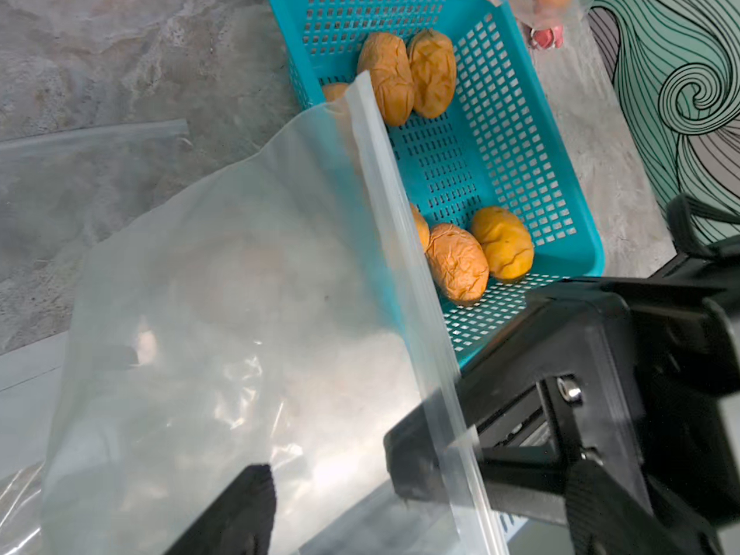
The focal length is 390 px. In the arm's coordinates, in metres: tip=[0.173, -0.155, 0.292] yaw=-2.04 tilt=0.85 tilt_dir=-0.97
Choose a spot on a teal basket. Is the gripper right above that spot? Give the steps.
Teal basket: at (484, 156)
Going straight down, the gripper lands at: (263, 391)
Gap right in the image ~ 0.235 m
Gap up in the image ~ 0.258 m
Image right, in the arm's axes = (cos(yaw), sin(yaw)) = (cos(-2.04), sin(-2.04)) = (-0.452, -0.892)
Image up, in the arm's axes = (-sin(yaw), cos(yaw)) = (0.892, -0.452)
Move = gap right * image right + gap up * image up = 0.235 * (-0.452, -0.892) + 0.258 * (0.892, -0.452) = (0.124, -0.326) m
Goal = tip + move = (0.173, -0.155) + (0.124, -0.326) = (0.297, -0.481) m
Distance to move = sqrt(0.124**2 + (-0.326)**2) = 0.349 m
Lined up (within 0.02 m)? 0.349 >= 0.02, so no
